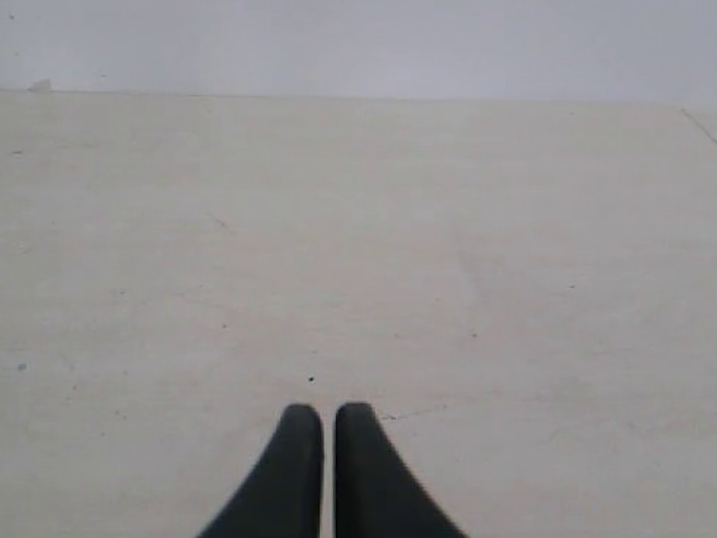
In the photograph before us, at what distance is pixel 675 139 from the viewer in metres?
0.639

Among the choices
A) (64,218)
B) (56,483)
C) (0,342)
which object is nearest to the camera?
(56,483)

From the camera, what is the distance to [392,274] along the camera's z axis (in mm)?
452

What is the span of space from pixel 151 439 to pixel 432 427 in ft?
0.439

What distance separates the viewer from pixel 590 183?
22.24 inches

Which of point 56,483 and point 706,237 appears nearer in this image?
point 56,483

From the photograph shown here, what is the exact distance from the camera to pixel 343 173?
21.90 inches

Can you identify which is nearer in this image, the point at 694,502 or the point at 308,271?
the point at 694,502

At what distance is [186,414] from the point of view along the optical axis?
0.349 metres

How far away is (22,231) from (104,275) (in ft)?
0.256

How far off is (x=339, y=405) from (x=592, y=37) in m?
0.456

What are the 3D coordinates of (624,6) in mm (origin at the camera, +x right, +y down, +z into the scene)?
(230, -228, 634)

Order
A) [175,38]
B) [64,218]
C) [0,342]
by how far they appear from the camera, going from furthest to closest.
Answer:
[175,38] → [64,218] → [0,342]

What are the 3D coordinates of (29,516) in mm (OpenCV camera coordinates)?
(-136, 103, 299)

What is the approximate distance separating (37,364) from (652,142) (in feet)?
1.699

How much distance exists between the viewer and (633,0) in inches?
24.84

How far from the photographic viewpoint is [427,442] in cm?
34.3

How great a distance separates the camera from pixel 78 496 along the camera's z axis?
1.010 feet

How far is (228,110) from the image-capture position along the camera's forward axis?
2.102 feet

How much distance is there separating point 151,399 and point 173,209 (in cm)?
18.1

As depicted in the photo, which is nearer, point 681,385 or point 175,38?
point 681,385

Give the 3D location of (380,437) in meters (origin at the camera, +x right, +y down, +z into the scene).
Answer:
(0.003, 0.023, 0.100)

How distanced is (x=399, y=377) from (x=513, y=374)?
0.061 m
